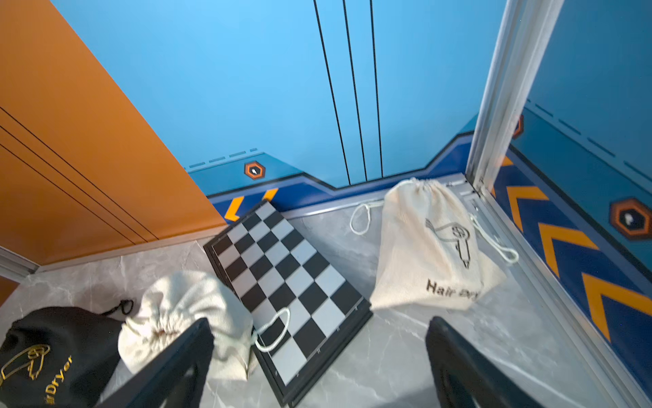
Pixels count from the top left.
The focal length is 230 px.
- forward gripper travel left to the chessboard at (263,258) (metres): 0.26
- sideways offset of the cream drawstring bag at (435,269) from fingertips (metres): 0.15 right
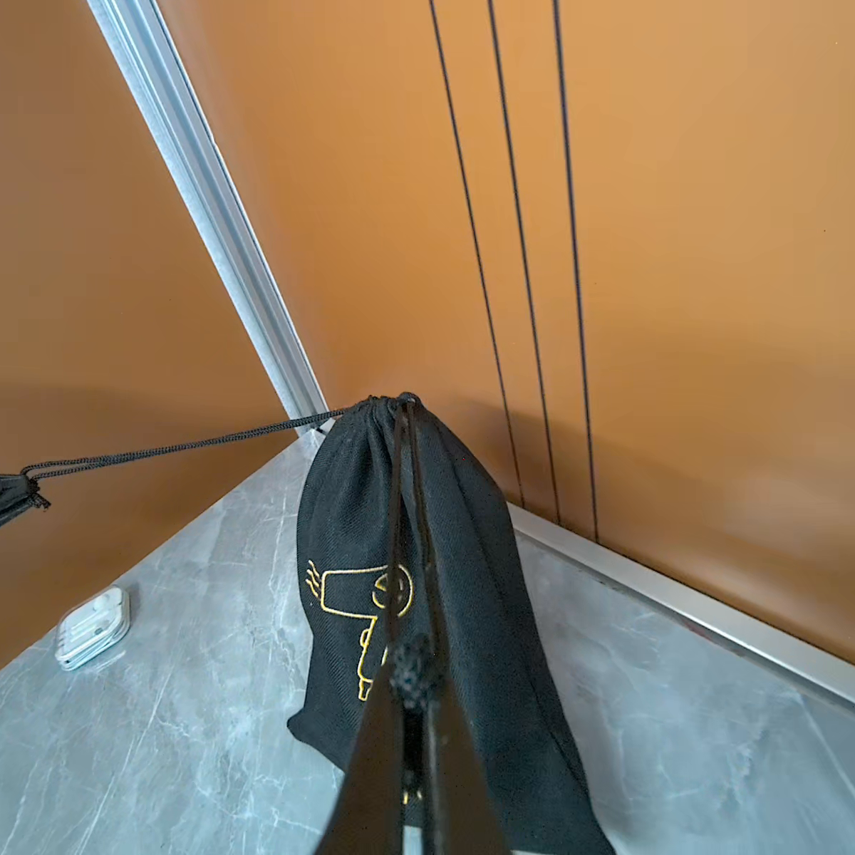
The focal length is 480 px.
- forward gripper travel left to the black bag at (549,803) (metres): 0.07
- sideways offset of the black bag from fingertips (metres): 0.06 right
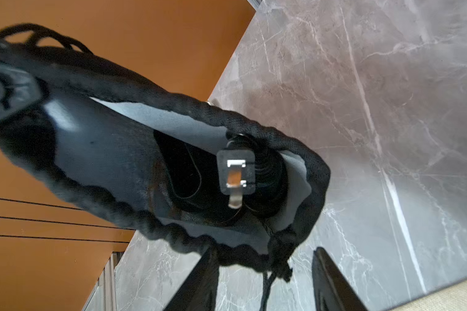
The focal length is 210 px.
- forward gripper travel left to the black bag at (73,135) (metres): 0.03
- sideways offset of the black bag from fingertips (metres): 0.10 left
